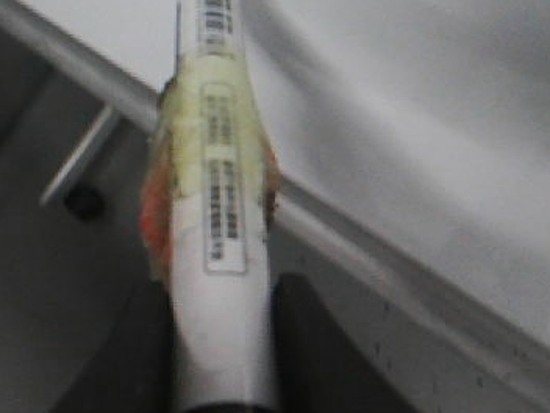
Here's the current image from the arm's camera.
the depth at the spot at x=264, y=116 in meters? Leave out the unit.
0.216
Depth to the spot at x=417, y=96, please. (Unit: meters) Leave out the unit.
0.197
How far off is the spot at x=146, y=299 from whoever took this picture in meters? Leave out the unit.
0.107
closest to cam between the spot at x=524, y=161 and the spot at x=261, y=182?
spot at x=261, y=182
